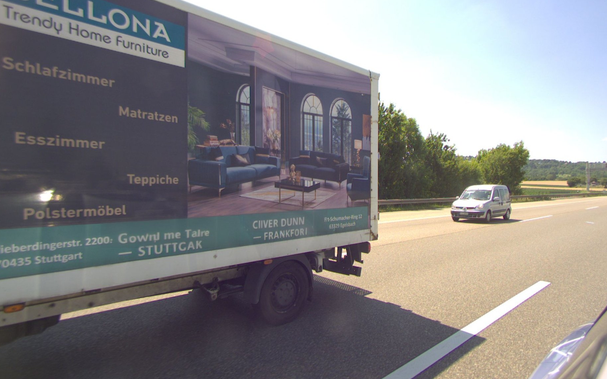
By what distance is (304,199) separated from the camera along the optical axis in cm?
366

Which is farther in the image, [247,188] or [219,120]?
[247,188]

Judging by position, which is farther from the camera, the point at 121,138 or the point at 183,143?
the point at 183,143

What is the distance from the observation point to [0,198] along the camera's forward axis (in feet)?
6.89

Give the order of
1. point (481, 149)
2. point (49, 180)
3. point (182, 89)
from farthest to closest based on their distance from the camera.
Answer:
point (481, 149)
point (182, 89)
point (49, 180)

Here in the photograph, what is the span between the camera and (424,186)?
31644mm

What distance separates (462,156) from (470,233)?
31.2 metres

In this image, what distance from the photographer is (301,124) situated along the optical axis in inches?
143

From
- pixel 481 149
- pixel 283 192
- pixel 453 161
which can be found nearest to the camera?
pixel 283 192

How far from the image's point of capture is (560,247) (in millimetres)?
8686

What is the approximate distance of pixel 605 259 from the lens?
23.5 feet

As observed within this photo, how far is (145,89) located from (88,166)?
69 centimetres

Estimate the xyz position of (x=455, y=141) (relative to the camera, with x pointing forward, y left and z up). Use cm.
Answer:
(3965, -1825, 552)

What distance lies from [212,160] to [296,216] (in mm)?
1102

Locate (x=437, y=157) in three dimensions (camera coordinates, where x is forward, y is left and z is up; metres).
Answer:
(34.28, -13.90, 3.19)

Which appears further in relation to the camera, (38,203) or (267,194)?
(267,194)

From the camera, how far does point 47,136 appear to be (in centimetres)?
231

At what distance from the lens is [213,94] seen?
115 inches

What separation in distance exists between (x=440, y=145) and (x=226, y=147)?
34.6m

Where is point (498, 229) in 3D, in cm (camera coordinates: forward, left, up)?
(1225, -719, -141)

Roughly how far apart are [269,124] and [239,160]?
1.63 ft

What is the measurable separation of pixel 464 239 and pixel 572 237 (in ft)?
11.5

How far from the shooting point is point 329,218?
3894 millimetres
